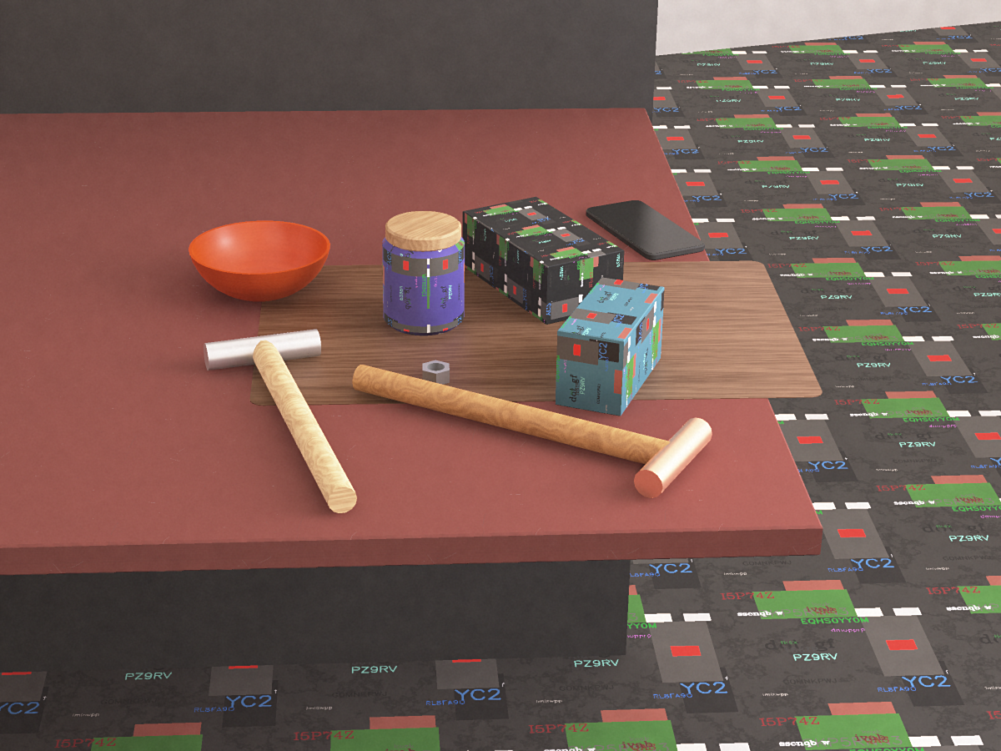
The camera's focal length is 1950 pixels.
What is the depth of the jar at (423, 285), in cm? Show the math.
True span ~ 12.4 cm
Opposite edges: (423, 211), (423, 335)
Span in the image = 335 - 211 = 124 px
Distance = focal length * true span / span in the image = 1950 * 12.4 / 124 = 195.0 cm
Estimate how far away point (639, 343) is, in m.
1.82
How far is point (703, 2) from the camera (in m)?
5.81
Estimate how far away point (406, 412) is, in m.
1.80
